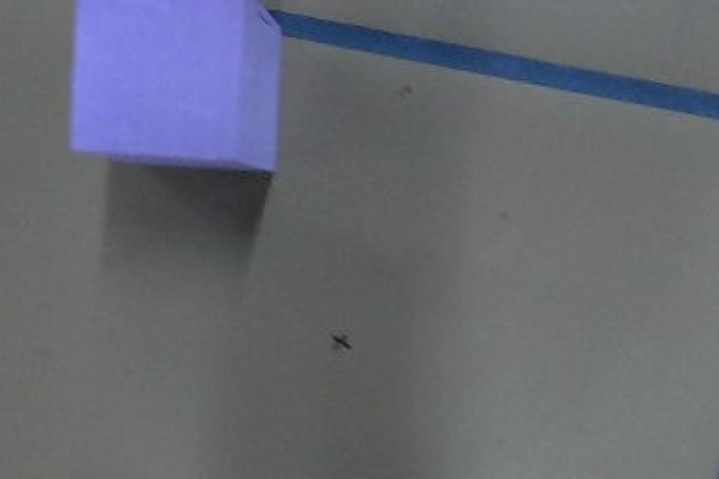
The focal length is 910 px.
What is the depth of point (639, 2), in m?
0.370
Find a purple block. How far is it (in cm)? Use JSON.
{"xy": [175, 63], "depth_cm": 31.7}
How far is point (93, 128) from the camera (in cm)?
31.8
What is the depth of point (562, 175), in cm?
37.1
